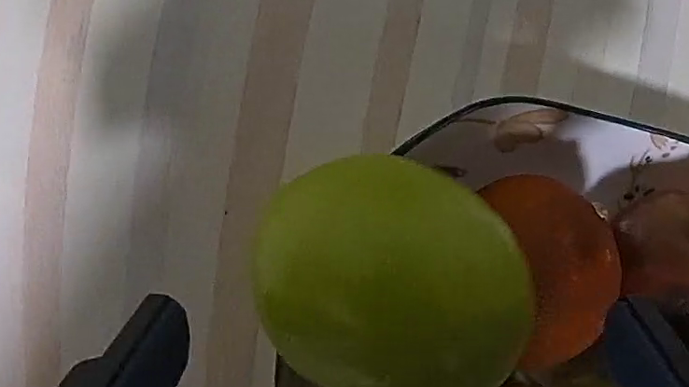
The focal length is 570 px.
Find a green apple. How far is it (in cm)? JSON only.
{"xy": [391, 286], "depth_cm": 10.0}
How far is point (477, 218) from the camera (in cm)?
11.0
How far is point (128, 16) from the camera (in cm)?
15.0
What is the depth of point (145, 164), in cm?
15.7
